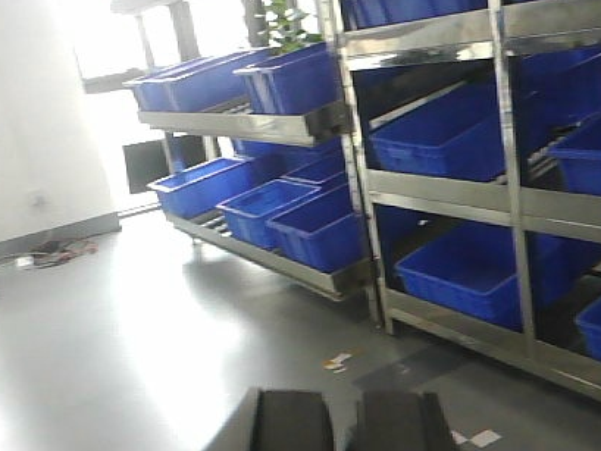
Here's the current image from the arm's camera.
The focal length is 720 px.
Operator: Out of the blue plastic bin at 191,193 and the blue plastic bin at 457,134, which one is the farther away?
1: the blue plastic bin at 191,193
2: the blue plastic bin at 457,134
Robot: 1
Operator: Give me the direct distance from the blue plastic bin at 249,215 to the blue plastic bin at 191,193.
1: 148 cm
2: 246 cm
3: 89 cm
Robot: 3
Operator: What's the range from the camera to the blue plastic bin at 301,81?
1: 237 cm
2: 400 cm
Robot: 1
